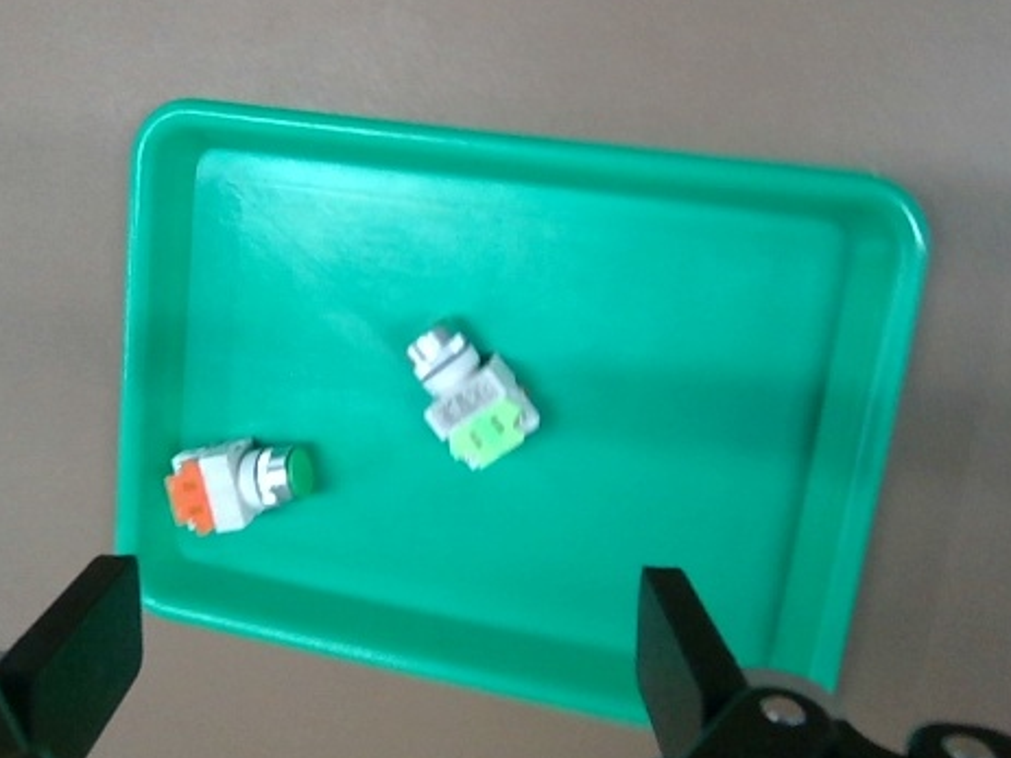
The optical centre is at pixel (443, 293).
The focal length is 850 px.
[request] Compute the position of the orange-topped button relative to the camera in cm. Axis convention: x right, y down, z forward.
[reply] (-9.6, 8.9, 39.3)
